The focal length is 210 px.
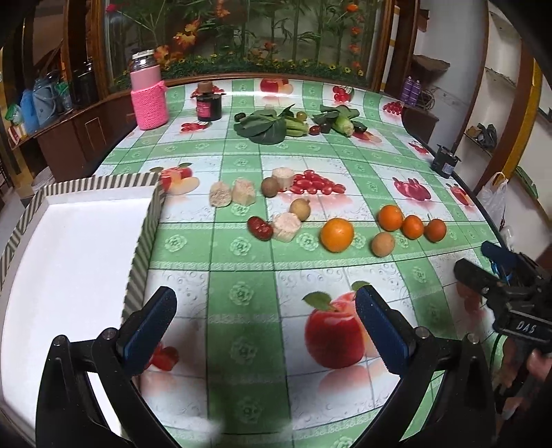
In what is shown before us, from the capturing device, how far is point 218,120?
423mm

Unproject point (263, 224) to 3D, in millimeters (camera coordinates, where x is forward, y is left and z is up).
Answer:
(207, 3, 1)

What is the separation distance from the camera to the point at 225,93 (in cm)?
50.0

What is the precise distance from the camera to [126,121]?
3.395 feet

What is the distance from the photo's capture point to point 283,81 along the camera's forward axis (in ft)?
1.60

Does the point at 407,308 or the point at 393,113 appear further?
the point at 393,113

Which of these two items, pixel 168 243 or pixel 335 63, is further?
pixel 335 63

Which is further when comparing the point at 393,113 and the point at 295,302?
the point at 393,113

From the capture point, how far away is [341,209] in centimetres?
25.3

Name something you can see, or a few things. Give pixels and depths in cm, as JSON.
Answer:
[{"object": "pink knitted jar", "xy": [148, 93], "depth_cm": 33.0}, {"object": "tan round fruit", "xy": [383, 244], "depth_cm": 19.6}, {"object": "dark jar", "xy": [208, 107], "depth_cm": 39.3}, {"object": "red date", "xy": [260, 227], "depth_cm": 20.7}]

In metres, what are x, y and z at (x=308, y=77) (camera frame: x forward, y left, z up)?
(1.067, -0.264, 0.926)

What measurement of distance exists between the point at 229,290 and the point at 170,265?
62 mm

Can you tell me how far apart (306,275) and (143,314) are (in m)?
0.14

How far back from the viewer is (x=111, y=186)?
0.22m

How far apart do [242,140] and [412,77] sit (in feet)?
5.12

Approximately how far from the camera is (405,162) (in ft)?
1.22

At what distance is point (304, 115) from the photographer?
44.0 centimetres

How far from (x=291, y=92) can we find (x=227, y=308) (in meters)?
0.57
